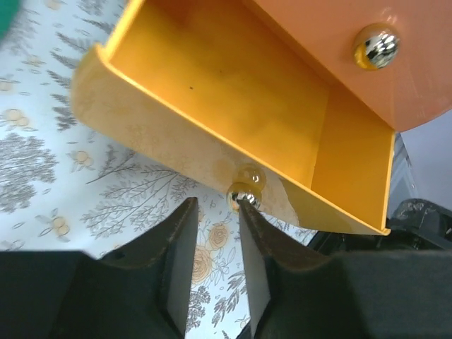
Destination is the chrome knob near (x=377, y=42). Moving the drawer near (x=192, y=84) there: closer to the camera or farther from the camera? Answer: Closer.
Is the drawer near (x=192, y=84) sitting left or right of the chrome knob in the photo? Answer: Left.
